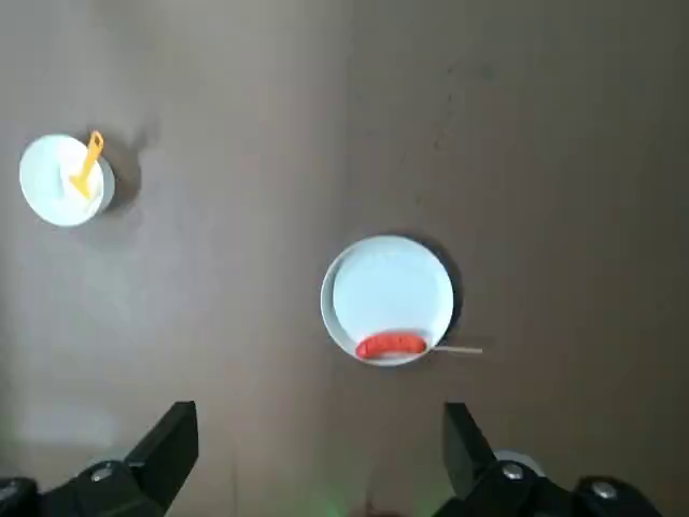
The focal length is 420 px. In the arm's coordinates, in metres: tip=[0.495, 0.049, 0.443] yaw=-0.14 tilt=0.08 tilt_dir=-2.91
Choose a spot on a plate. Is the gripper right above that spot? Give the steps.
Plate: pixel (389, 292)
Spot straight below the gripper: (364, 254)
Error right in the image ≈ 0.035 m
Error up in the image ≈ -0.055 m
Image right, in the arm's axes = (cos(yaw), sin(yaw)) = (cos(-0.14), sin(-0.14)) = (0.990, -0.140)
Image up, in the arm's axes = (-sin(yaw), cos(yaw)) = (0.140, 0.990)
Move = error right × image right + error up × image up = 0.035 × (0.990, -0.140) + (-0.055) × (0.140, 0.990) = (0.027, -0.059) m
New position = tip + move = (0.495, 0.049) + (0.027, -0.059) = (0.522, -0.010) m
Length of the move = √(0.027² + (-0.059)²) = 0.065 m
Lined up (within 0.02 m)? 0.065 ≥ 0.02, so no
